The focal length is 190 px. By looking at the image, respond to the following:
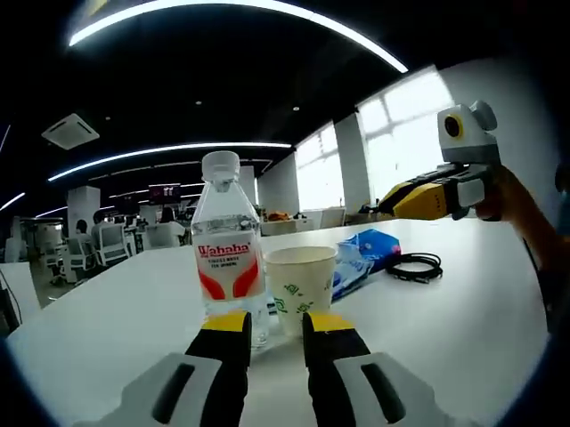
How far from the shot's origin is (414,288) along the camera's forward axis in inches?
8.82

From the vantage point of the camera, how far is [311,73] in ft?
7.476

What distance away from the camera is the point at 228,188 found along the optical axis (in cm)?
13.8

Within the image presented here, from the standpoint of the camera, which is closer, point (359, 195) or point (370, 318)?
point (370, 318)

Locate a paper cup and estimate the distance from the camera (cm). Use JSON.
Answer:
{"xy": [300, 287], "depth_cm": 15.7}

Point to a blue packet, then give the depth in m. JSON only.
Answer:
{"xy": [361, 259], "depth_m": 0.324}

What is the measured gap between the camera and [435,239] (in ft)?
1.630

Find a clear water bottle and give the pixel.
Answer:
(228, 259)

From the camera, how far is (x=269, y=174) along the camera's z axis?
5859 mm

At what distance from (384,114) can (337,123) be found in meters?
1.135

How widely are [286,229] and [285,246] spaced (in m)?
2.744

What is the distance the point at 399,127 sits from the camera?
6.890 ft

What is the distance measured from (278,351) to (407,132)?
9.590ft

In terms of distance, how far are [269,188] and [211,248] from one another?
5.820m

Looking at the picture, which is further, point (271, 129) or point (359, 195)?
point (271, 129)

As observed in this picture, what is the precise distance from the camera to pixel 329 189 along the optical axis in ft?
12.462

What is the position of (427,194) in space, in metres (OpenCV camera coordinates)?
(0.120, -0.025, 0.121)

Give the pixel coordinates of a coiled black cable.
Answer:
[412, 265]

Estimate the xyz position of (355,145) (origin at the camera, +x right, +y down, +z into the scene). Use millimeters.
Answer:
(1282, -1379, 2916)

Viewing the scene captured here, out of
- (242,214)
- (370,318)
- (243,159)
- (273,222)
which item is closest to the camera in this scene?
(242,214)

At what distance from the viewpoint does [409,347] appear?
113mm
